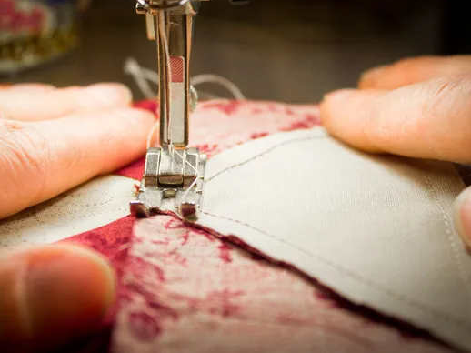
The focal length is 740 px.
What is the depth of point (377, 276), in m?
0.141
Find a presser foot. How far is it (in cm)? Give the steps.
Pixel: (171, 183)
Endpoints: (143, 216), (198, 150)
Span in the image = √((198 - 143)² + (216 - 150)²) = 86 px
Actual span ≈ 1.9 cm
Depth = focal length × actual span / span in the image = 740 × 1.9 / 86 = 16.3 cm
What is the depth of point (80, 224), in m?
0.162
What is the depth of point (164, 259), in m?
0.146
